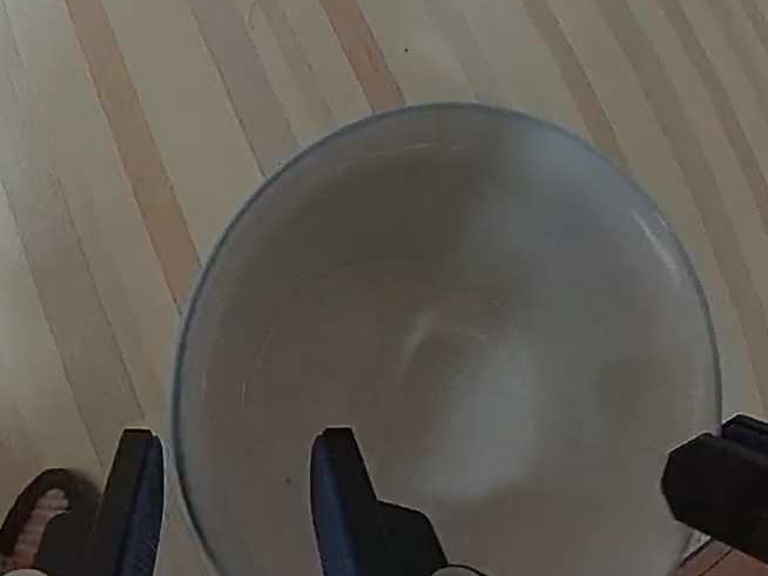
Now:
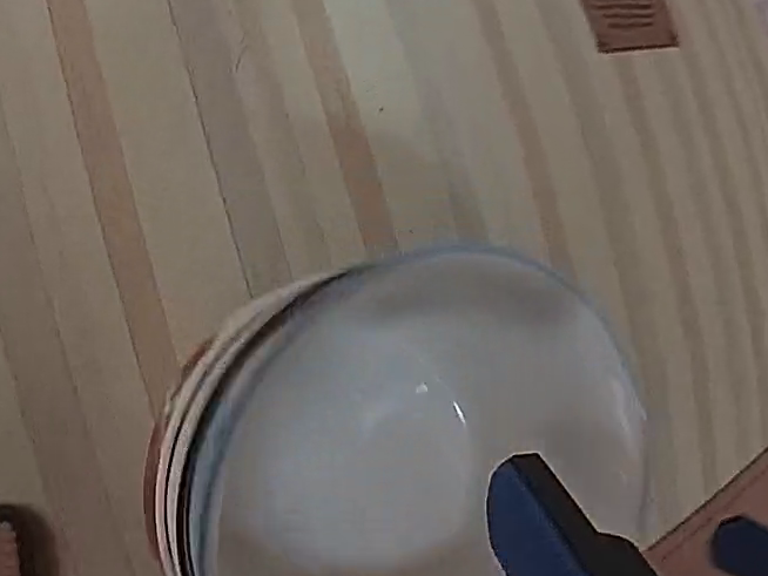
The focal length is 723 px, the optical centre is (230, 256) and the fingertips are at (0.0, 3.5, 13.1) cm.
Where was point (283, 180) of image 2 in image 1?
[313, 128]
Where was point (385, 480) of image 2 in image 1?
[438, 416]
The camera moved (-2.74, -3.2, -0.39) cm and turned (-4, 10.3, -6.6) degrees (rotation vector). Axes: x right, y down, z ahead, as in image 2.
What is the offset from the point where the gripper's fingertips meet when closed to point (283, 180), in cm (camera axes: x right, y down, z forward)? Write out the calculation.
Same point in image 1: (313, 128)
Lens distortion: small
Without the rotation = (313, 128) rotated by (4, -10.3, 6.6) degrees = (200, 79)
Shift in y = 79 - 180 = -101 px
Pixels from centre = 79 - 256 = -177 px
Depth = (focal length * move down - pixels from centre * move ahead) / shift = (723 * (-3.2) - (-177) * (-0.39)) / (-101) = (-2313.6 - 69.03) / (-101) = -2382.63 / (-101) = 23.6 cm
Right of the camera = (x - centre x) * depth / focal length = (283 - 230) * 23.6 / 723 = 1.7 cm
Down from the camera = (y - centre y) * depth / focal length = (180 - 256) * 23.6 / 723 = -2.5 cm
From the fingertips = (right, down, depth) - fingertips = (1.7, -2.5, 23.6) - (0.0, 3.5, 13.1) = (1.7, -6.0, 10.5) cm
Between the fingers? no
